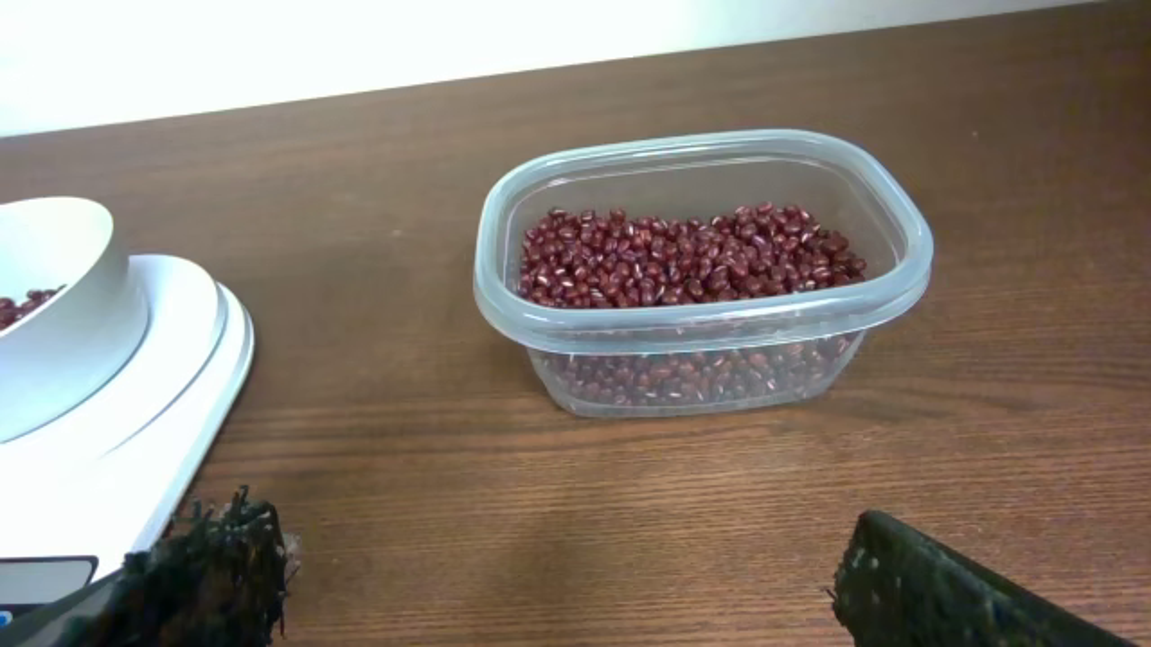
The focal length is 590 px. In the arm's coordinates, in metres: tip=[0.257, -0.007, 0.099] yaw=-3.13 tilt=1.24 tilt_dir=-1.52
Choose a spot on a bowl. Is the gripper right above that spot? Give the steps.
Bowl: pixel (69, 344)
Going straight down, the gripper lands: below the picture
Offset right in the picture ≈ -0.193 m
Offset up in the picture ≈ 0.105 m
Picture right, in the arm's axes = (cos(yaw), sin(yaw)) = (cos(-3.13), sin(-3.13)) = (-1.000, -0.012)
Picture up, in the arm's axes = (-sin(yaw), cos(yaw)) = (0.012, -1.000)
Move = offset right × picture right + offset up × picture up = -0.193 × (-1.000, -0.012) + 0.105 × (0.012, -1.000) = (0.194, -0.103) m
Goal = tip + move = (0.257, -0.007) + (0.194, -0.103) = (0.451, -0.110) m
Distance to move = √(0.194² + (-0.103)²) = 0.220 m
Lined up (within 0.02 m)? 0.220 ≥ 0.02, so no
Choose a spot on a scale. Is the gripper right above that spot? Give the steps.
Scale: pixel (98, 469)
Going straight down, the gripper lands: below the picture
Offset right in the picture ≈ -0.196 m
Offset up in the picture ≈ 0.079 m
Picture right, in the arm's axes = (cos(yaw), sin(yaw)) = (cos(-3.13), sin(-3.13)) = (-1.000, -0.012)
Picture up, in the arm's axes = (-sin(yaw), cos(yaw)) = (0.012, -1.000)
Move = offset right × picture right + offset up × picture up = -0.196 × (-1.000, -0.012) + 0.079 × (0.012, -1.000) = (0.197, -0.077) m
Goal = tip + move = (0.257, -0.007) + (0.197, -0.077) = (0.454, -0.084) m
Distance to move = √(0.197² + (-0.077)²) = 0.212 m
Lined up (within 0.02 m)? 0.212 ≥ 0.02, so no
